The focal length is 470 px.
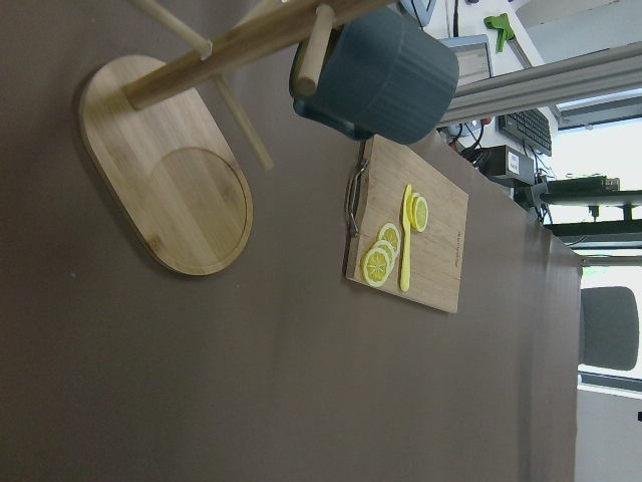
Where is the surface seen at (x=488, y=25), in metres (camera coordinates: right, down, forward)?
(0.463, -0.606, 1.294)

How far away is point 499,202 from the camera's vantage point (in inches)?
43.05

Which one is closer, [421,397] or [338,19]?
[338,19]

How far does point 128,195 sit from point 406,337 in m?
0.522

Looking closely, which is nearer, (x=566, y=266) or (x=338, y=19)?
(x=338, y=19)

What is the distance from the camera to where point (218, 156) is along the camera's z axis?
1.618ft

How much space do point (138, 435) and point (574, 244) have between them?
151.2 centimetres

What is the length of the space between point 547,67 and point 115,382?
632mm

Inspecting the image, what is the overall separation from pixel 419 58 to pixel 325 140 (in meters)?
0.340

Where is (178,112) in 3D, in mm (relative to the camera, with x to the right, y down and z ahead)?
(-141, -129, 459)

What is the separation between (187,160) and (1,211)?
0.167m

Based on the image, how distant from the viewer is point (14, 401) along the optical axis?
1.173 feet

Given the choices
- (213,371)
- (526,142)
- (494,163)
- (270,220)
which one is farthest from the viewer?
(526,142)

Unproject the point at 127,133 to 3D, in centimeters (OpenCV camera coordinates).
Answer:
(-17.4, -10.0, 42.0)

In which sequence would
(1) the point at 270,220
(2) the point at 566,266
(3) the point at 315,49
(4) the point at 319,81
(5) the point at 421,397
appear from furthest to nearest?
1. (2) the point at 566,266
2. (5) the point at 421,397
3. (1) the point at 270,220
4. (4) the point at 319,81
5. (3) the point at 315,49

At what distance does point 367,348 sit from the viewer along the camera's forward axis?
0.700m

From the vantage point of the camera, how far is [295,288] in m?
0.588

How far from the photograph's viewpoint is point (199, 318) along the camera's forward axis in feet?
1.582

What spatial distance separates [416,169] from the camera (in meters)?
0.780

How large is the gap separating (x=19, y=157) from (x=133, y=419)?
0.246 m

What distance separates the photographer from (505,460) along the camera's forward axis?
1.091 metres

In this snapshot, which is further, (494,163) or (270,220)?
(494,163)

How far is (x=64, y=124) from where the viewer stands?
0.389m
